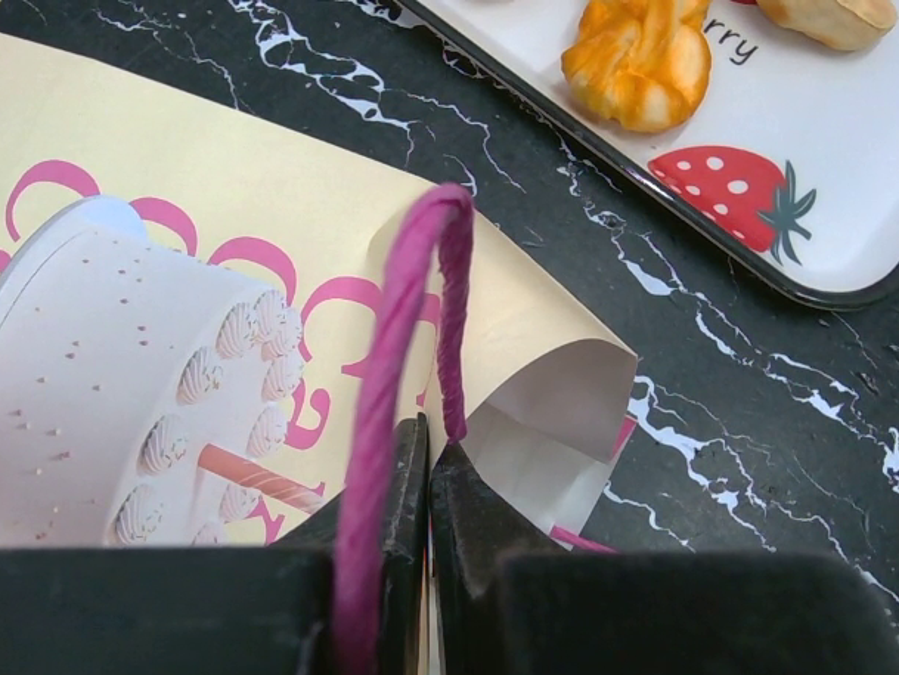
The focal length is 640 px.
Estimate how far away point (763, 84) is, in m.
0.328
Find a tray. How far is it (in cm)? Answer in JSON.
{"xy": [884, 148], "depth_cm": 32.0}
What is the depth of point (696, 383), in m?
0.303
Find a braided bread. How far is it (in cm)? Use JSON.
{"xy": [642, 61], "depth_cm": 30.4}
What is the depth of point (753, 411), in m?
0.300
